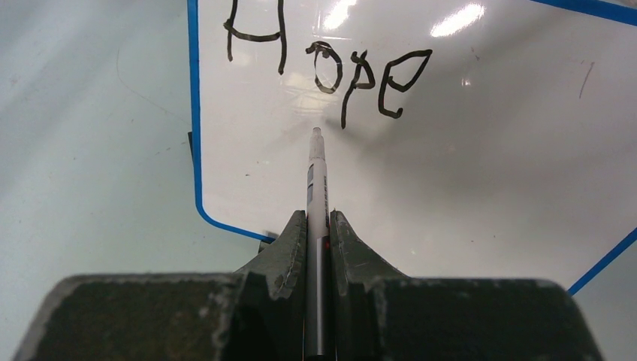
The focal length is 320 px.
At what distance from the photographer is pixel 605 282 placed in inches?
11.29

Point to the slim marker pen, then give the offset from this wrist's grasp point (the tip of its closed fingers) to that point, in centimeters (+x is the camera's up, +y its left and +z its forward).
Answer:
(317, 180), offset (1.8, 0.1, 0.9)

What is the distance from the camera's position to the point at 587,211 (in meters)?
0.20

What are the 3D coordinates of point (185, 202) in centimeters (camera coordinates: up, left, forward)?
(-1.9, 12.5, 29.9)

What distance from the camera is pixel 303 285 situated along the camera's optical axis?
0.304ft

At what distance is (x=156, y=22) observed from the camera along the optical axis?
13.53 inches

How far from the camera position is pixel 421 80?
17.6cm

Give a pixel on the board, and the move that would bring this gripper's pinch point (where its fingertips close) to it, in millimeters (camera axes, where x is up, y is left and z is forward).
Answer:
(466, 203), offset (3, -97, 65)

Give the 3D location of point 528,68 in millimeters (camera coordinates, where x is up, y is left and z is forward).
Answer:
(58, -105, 162)

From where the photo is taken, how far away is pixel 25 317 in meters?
0.27

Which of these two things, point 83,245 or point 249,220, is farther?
point 83,245

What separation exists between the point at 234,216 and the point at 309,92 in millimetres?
124

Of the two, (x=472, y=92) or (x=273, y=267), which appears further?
(x=472, y=92)

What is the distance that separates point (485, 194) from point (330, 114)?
0.369 ft

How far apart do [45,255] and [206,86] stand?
0.23 meters

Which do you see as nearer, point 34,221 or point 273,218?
point 273,218

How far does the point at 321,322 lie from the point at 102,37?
393 millimetres

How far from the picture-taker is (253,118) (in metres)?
0.21

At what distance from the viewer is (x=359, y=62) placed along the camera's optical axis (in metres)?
0.18
